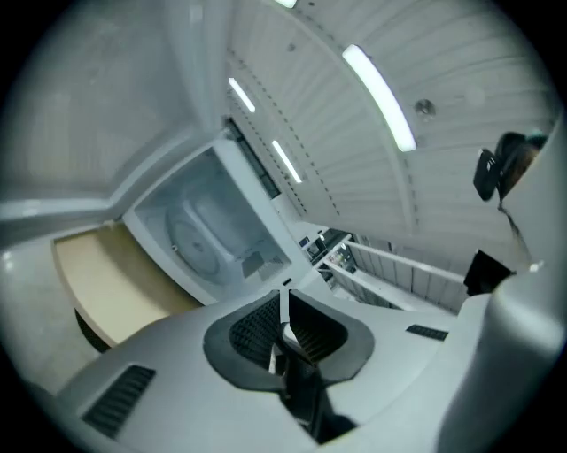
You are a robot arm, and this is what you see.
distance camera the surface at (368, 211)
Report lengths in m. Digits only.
2.49

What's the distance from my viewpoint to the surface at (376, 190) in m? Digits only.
2.01

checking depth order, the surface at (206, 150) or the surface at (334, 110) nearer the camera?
surface at (206, 150)

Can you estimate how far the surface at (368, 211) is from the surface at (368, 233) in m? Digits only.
0.63

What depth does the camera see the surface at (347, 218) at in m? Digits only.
3.18

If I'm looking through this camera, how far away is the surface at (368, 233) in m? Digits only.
2.85

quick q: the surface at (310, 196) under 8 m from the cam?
yes

